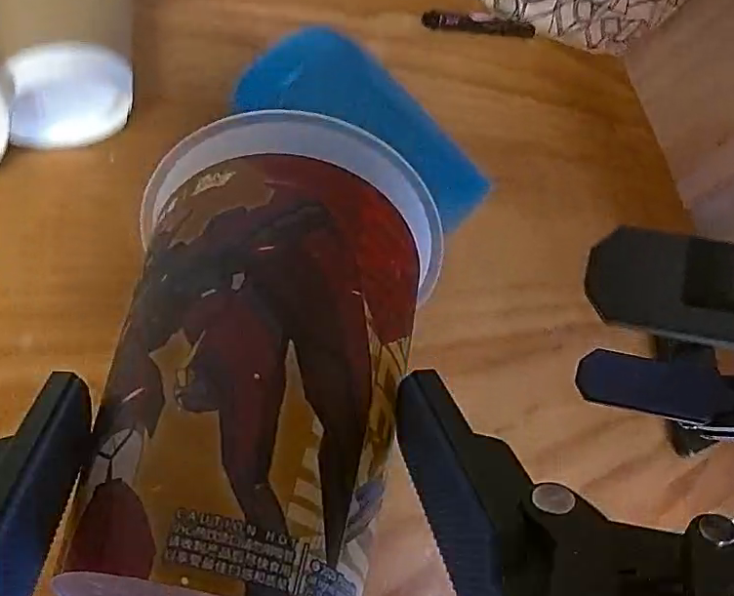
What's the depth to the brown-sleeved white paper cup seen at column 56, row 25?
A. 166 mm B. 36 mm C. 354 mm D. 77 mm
A. 166 mm
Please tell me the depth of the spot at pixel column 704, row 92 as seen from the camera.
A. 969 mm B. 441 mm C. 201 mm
B. 441 mm
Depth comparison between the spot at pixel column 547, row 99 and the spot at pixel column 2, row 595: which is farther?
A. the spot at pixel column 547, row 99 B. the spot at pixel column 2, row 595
A. the spot at pixel column 547, row 99
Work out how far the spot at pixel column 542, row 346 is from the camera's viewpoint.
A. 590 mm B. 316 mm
B. 316 mm
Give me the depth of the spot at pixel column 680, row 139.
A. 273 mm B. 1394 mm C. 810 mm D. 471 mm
D. 471 mm
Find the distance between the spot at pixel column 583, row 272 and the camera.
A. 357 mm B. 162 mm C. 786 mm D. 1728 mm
A. 357 mm
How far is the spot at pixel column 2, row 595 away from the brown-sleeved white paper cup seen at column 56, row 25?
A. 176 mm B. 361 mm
A. 176 mm
